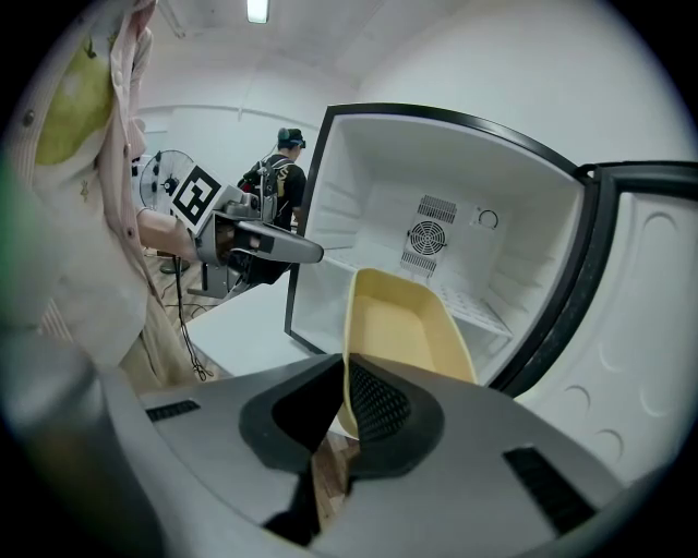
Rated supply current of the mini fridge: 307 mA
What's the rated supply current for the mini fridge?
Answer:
307 mA
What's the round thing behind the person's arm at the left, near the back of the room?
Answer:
It's a fan with a wire guard.
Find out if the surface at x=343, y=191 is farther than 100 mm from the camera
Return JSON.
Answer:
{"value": true}
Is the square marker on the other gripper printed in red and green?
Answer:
No, it's black and white.
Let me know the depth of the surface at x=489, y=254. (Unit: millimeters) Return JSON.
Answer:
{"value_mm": 312}
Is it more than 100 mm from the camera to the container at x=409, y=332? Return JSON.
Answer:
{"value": true}
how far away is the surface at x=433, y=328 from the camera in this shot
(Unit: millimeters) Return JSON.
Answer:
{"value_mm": 170}
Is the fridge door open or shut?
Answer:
Open.
